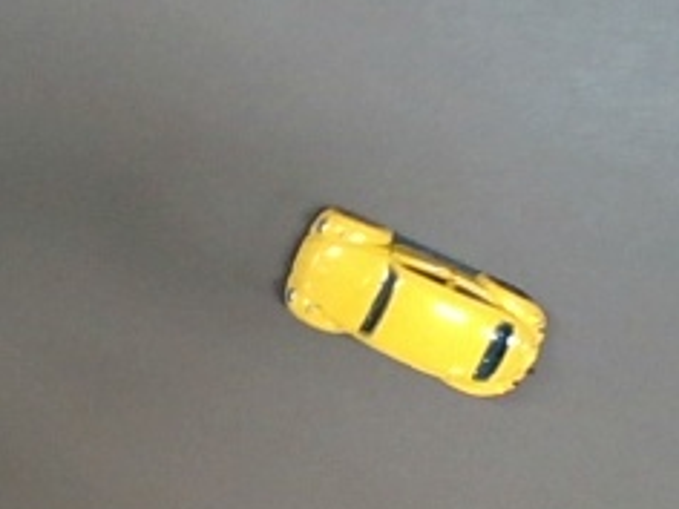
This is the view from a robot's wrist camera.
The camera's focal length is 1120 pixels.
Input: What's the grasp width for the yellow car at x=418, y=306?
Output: Around 4.5 centimeters across.
